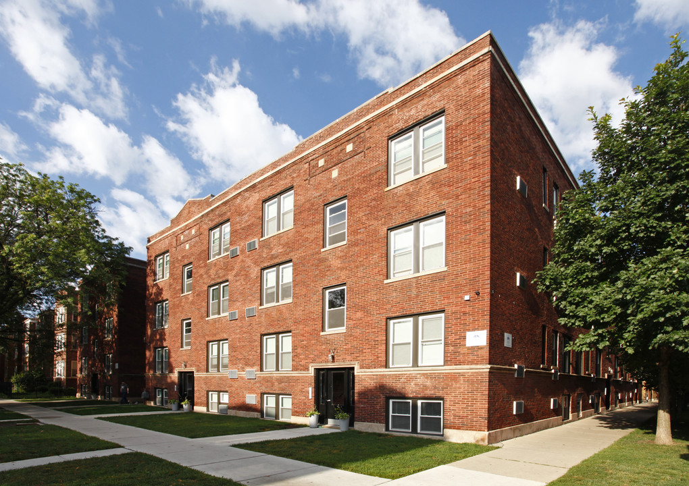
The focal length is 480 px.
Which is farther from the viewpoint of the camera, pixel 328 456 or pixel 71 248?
pixel 71 248

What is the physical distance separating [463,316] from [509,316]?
6.11ft

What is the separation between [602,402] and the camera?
2727 cm

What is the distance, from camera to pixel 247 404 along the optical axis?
21.9 m

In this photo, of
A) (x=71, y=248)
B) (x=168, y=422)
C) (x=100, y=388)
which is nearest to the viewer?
(x=168, y=422)

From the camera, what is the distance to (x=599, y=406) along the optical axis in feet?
84.3

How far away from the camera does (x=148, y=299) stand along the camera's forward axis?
107ft

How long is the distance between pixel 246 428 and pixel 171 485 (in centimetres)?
904

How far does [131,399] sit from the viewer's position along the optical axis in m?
33.2

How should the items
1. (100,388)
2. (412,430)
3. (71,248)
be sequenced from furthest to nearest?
(100,388), (71,248), (412,430)

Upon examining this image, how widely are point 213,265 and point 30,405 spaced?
17672 mm

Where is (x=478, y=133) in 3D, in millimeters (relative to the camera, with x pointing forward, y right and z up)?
(14266, 3951, 3234)

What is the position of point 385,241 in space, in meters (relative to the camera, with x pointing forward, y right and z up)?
(16.14, 1.36, 0.03)

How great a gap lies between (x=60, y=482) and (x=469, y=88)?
13.9m

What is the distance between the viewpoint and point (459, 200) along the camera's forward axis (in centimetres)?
1436

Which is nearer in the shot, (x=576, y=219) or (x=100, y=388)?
(x=576, y=219)

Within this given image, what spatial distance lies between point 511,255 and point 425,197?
3.23 metres

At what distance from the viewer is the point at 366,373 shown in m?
15.9

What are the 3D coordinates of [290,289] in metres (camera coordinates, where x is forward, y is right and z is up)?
(20.38, -2.26, -1.95)

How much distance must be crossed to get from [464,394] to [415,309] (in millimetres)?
2861

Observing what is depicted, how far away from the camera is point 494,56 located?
47.6 feet

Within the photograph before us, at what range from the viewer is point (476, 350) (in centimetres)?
1317

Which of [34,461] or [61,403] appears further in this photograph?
[61,403]
